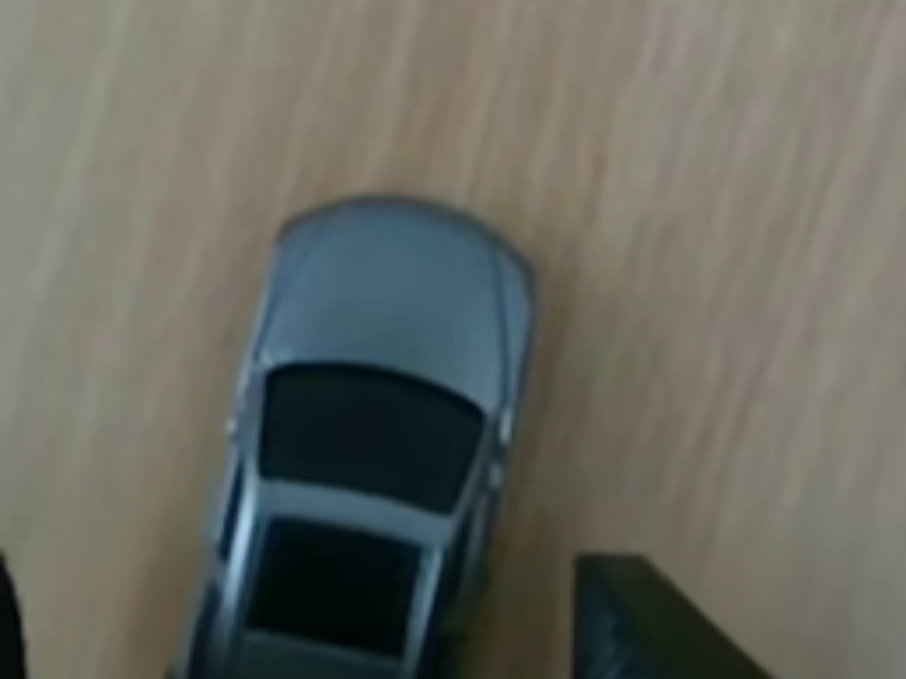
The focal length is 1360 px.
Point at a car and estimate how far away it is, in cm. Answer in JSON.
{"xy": [383, 379], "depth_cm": 12.5}
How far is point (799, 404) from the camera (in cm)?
13.9
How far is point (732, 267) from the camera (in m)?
0.141
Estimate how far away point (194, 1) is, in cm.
14.7
